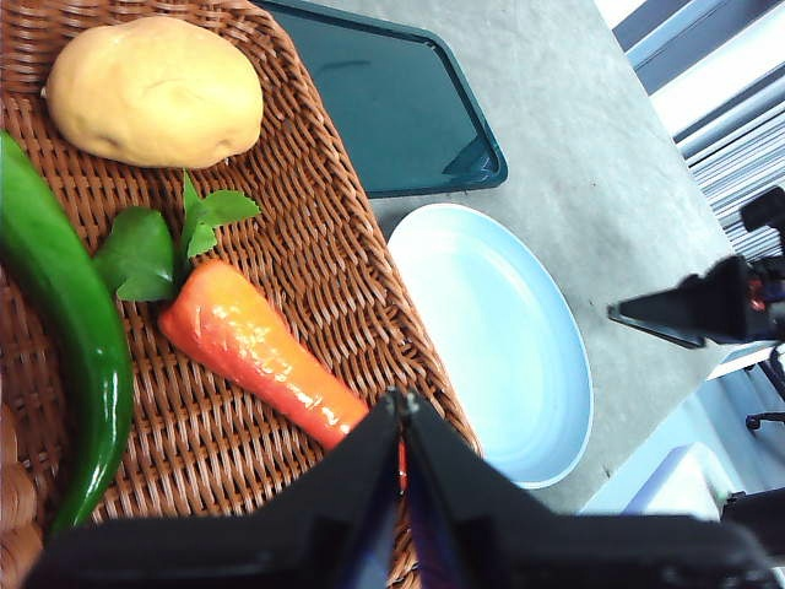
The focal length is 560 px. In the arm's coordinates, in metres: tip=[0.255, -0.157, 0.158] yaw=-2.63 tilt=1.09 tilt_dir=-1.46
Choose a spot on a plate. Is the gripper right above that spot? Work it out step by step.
Plate: at (492, 344)
Where the gripper would land: (195, 521)
Offset right in the image ≈ 0.189 m
Offset up in the image ≈ 0.145 m
Image right, in the arm's axes = (cos(yaw), sin(yaw)) = (cos(-2.63), sin(-2.63)) = (-0.872, -0.490)
Image up, in the arm's axes = (-sin(yaw), cos(yaw)) = (0.490, -0.872)
Move = offset right * image right + offset up * image up = 0.189 * (-0.872, -0.490) + 0.145 * (0.490, -0.872) = (-0.094, -0.219) m
New position = tip + move = (0.255, -0.157) + (-0.094, -0.219) = (0.161, -0.376) m
Length of the move = sqrt((-0.094)^2 + (-0.219)^2) = 0.238 m
Lined up (within 0.02 m)? 0.238 >= 0.02, so no
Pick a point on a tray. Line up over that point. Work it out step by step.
Tray: at (379, 103)
Where the gripper would land: (195, 521)
Offset right in the image ≈ 0.077 m
Offset up in the image ≈ 0.319 m
Image right, in the arm's axes = (cos(yaw), sin(yaw)) = (cos(-2.63), sin(-2.63)) = (-0.872, -0.490)
Image up, in the arm's axes = (-sin(yaw), cos(yaw)) = (0.490, -0.872)
Move = offset right * image right + offset up * image up = 0.077 * (-0.872, -0.490) + 0.319 * (0.490, -0.872) = (0.089, -0.316) m
New position = tip + move = (0.255, -0.157) + (0.089, -0.316) = (0.344, -0.473) m
Length of the move = sqrt(0.089^2 + (-0.316)^2) = 0.328 m
Lined up to begin with (within 0.02 m)? 0.328 >= 0.02, so no
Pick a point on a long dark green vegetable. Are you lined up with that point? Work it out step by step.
Long dark green vegetable: at (68, 357)
Where the gripper would land: (195, 521)
Offset right in the image ≈ -0.065 m
Offset up in the image ≈ 0.042 m
Image right, in the arm's axes = (cos(yaw), sin(yaw)) = (cos(-2.63), sin(-2.63)) = (-0.872, -0.490)
Image up, in the arm's axes = (-sin(yaw), cos(yaw)) = (0.490, -0.872)
Move = offset right * image right + offset up * image up = -0.065 * (-0.872, -0.490) + 0.042 * (0.490, -0.872) = (0.077, -0.005) m
New position = tip + move = (0.255, -0.157) + (0.077, -0.005) = (0.332, -0.162) m
Length of the move = sqrt(0.077^2 + (-0.005)^2) = 0.077 m
Lined up (within 0.02 m)? 0.077 >= 0.02, so no
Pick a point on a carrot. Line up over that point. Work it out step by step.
Carrot: at (264, 357)
Where the gripper would land: (195, 521)
Offset right in the image ≈ 0.002 m
Offset up in the image ≈ 0.056 m
Image right, in the arm's axes = (cos(yaw), sin(yaw)) = (cos(-2.63), sin(-2.63)) = (-0.872, -0.490)
Image up, in the arm's axes = (-sin(yaw), cos(yaw)) = (0.490, -0.872)
Move = offset right * image right + offset up * image up = 0.002 * (-0.872, -0.490) + 0.056 * (0.490, -0.872) = (0.026, -0.050) m
New position = tip + move = (0.255, -0.157) + (0.026, -0.050) = (0.281, -0.207) m
Length of the move = sqrt(0.026^2 + (-0.050)^2) = 0.056 m
Lined up to begin with (within 0.02 m)? 0.056 >= 0.02, so no
